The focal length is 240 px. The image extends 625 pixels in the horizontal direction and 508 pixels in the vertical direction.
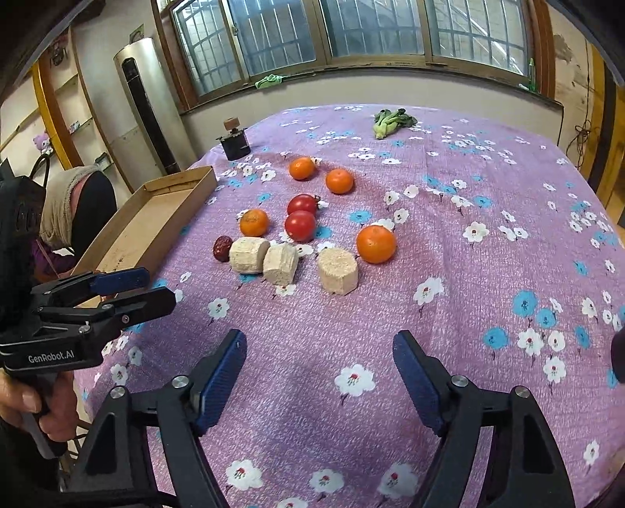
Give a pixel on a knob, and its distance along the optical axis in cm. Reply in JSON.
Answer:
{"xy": [231, 122], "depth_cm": 42.1}

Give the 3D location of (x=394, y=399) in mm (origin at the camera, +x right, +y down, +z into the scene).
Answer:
(48, 83, 132)

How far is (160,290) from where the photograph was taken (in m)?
0.127

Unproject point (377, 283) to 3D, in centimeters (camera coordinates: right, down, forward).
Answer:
(4.8, 1.2, 19.4)

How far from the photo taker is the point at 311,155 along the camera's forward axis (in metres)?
0.387

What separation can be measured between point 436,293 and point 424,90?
1309 mm

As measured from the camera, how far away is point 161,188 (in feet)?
1.339

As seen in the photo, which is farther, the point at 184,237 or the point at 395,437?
the point at 184,237

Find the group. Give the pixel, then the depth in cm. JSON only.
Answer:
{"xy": [300, 226], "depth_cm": 22.8}

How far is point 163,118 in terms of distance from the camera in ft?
4.403

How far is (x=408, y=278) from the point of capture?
0.185m

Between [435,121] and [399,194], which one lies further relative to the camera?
[435,121]

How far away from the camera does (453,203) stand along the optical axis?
22.7cm

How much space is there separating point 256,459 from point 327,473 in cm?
4.6

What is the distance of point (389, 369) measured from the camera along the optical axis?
146 millimetres

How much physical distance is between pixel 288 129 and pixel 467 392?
637 millimetres

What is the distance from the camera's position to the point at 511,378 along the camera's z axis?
11.5cm

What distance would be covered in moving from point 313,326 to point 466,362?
0.381 ft

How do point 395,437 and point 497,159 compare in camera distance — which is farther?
point 497,159

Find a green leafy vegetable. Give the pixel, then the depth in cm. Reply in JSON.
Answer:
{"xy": [390, 120], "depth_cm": 40.5}
